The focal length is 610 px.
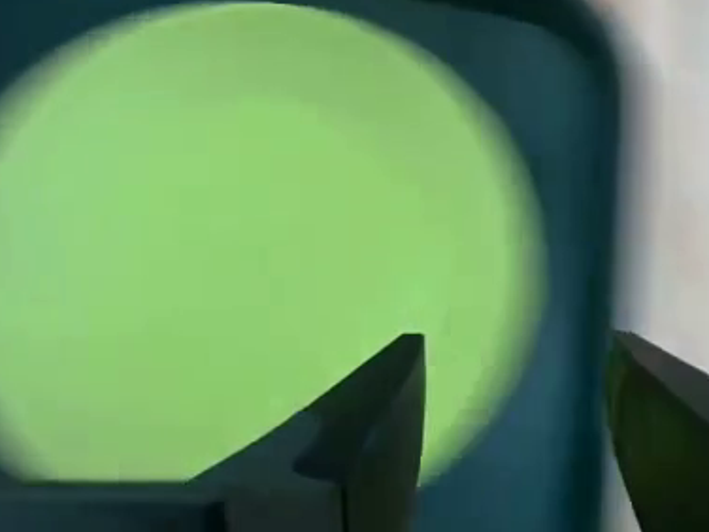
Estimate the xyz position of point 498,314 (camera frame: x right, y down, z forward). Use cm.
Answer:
(7.1, 2.4, 29.4)

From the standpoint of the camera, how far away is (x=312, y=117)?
12.51 inches

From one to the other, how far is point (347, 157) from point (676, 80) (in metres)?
0.204

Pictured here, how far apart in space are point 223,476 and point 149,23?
0.300 metres

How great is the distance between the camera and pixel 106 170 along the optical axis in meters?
0.311

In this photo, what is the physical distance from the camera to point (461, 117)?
1.030 feet

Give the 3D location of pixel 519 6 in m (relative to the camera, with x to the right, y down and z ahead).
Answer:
(0.094, -0.149, 0.337)

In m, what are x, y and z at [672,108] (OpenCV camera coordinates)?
(0.187, -0.093, 0.334)

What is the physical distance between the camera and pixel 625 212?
0.317m

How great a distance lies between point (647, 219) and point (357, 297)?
16.6 centimetres

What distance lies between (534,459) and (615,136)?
182 mm

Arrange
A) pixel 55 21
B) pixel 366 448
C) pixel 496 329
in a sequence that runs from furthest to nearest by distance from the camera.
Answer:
pixel 55 21 → pixel 496 329 → pixel 366 448

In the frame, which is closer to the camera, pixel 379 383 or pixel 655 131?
pixel 379 383

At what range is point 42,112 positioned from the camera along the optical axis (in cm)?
31.2

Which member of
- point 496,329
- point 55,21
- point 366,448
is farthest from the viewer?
point 55,21

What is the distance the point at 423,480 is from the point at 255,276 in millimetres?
125

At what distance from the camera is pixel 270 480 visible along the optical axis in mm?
61

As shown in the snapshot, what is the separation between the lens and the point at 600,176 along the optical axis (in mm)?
321

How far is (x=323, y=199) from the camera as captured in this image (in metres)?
0.313

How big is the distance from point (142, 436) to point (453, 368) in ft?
0.458

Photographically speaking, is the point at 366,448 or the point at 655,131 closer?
the point at 366,448

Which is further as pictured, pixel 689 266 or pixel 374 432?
pixel 689 266

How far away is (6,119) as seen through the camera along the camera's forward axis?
1.034 feet
